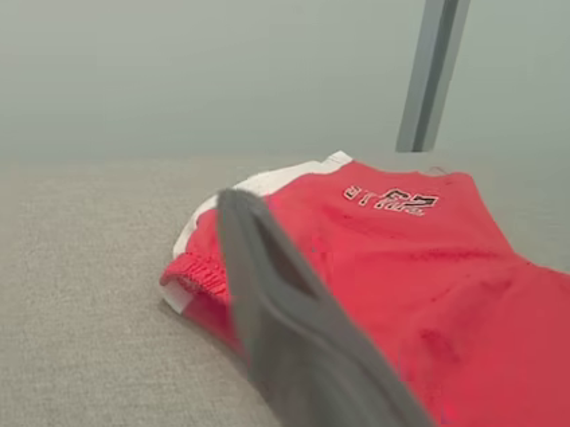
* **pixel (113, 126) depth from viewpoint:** 84 cm
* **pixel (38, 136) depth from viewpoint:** 81 cm
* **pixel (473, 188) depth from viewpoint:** 53 cm
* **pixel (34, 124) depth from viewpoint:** 80 cm
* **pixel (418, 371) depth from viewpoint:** 32 cm
